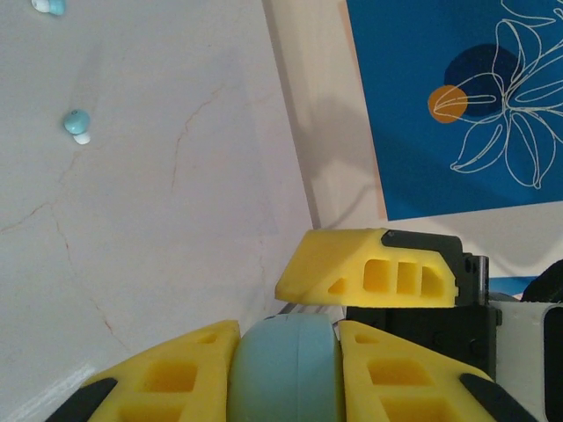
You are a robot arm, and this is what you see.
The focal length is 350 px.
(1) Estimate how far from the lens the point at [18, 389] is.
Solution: 22.9 centimeters
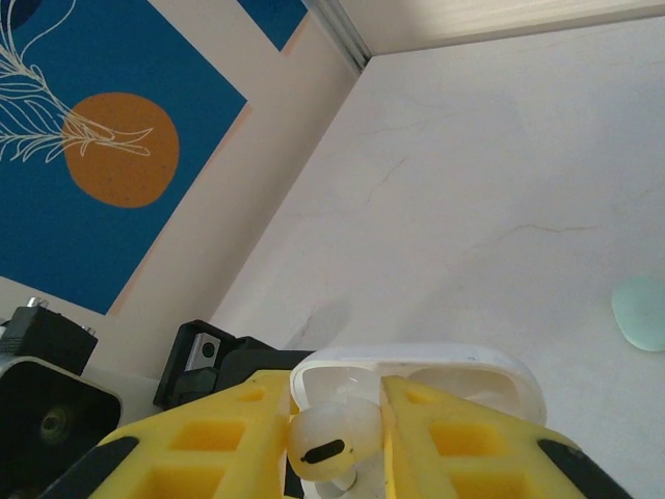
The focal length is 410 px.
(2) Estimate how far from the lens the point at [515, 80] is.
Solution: 54.1 centimeters
